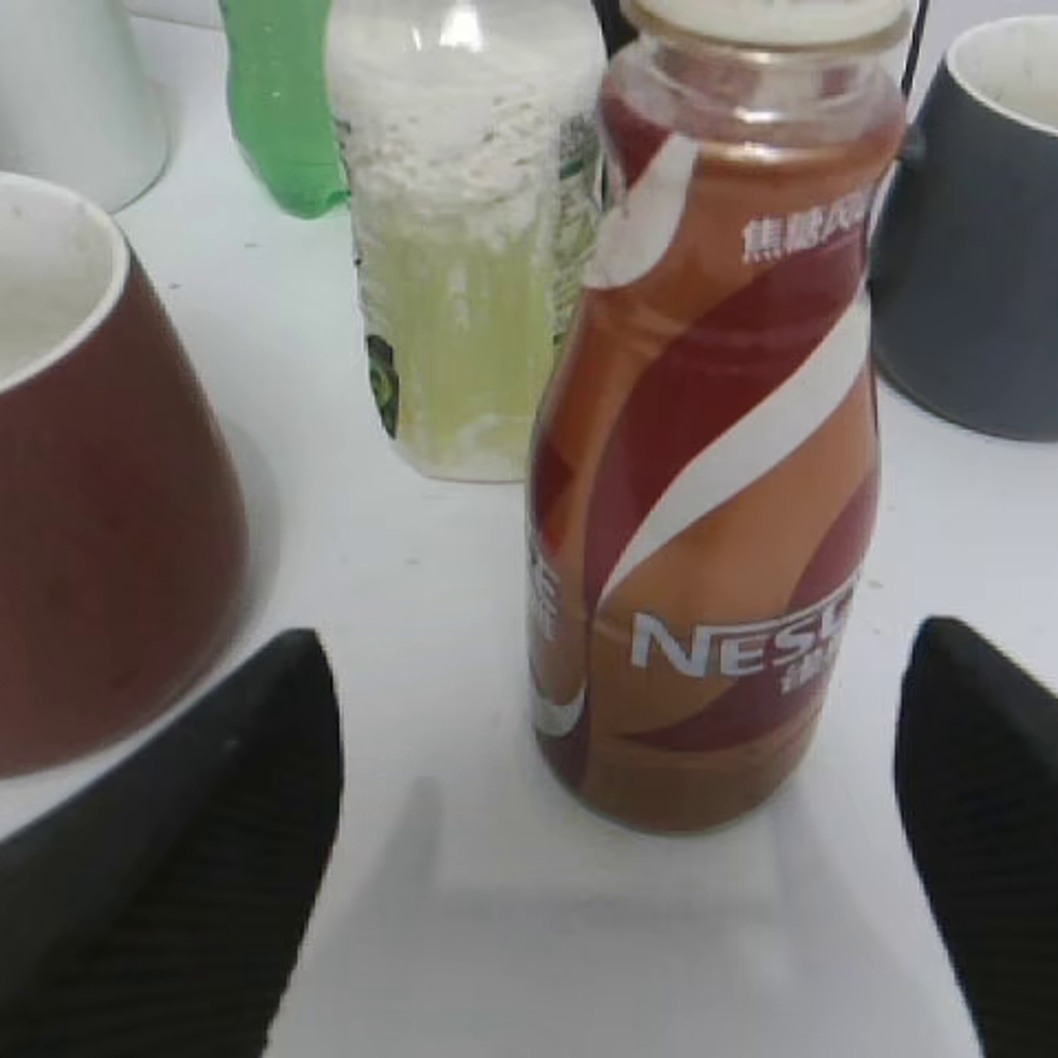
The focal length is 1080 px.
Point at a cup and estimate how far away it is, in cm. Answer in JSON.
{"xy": [87, 519], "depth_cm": 17.5}
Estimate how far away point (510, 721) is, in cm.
21.7
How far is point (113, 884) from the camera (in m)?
0.07
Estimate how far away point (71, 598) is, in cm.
17.9
